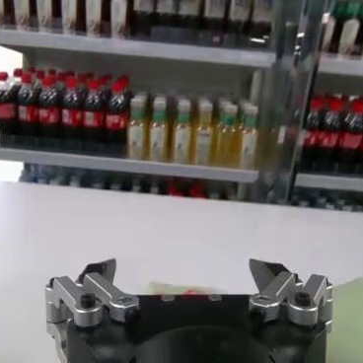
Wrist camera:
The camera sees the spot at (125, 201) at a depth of 55.2 cm.
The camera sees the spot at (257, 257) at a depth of 43.1 cm.
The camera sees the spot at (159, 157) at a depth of 106.7 cm.
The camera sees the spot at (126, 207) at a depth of 53.1 cm.
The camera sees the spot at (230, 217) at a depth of 53.9 cm.
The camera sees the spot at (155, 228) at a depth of 47.6 cm.
